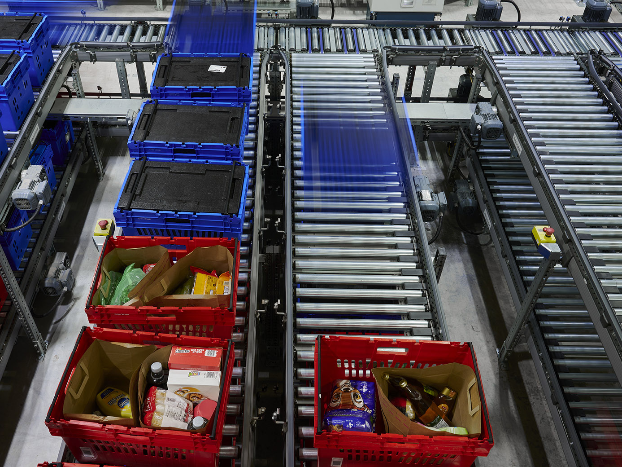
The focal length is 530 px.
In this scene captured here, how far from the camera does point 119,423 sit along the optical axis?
2.87m

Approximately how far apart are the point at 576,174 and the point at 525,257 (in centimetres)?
101

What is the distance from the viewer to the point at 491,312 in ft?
18.9

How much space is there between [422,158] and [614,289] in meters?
3.99

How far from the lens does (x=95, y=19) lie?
21.8 feet

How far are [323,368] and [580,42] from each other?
5826 millimetres

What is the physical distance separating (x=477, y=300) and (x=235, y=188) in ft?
10.6

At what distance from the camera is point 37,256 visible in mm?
5225

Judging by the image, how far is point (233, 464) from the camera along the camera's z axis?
333cm

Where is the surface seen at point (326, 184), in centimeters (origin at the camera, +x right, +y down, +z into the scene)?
(13, -43, 471)

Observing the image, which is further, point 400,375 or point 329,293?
point 329,293

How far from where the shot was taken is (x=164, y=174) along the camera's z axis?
400 cm

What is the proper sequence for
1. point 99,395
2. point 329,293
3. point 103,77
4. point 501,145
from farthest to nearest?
point 103,77 > point 501,145 > point 329,293 > point 99,395

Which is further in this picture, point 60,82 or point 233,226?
point 60,82

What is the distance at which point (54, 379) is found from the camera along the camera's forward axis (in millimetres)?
4807

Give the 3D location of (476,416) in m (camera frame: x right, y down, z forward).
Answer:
(0.91, 1.01, 3.00)

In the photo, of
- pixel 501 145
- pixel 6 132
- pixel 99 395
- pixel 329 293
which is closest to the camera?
pixel 99 395

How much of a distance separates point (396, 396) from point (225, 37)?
482 cm

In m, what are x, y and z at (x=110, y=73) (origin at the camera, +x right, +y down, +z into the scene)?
(-3.36, -2.68, 8.65)

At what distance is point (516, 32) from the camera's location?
6985 mm

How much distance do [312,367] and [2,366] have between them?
2807mm

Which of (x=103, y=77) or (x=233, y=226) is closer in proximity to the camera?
(x=233, y=226)

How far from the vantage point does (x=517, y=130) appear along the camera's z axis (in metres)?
5.00
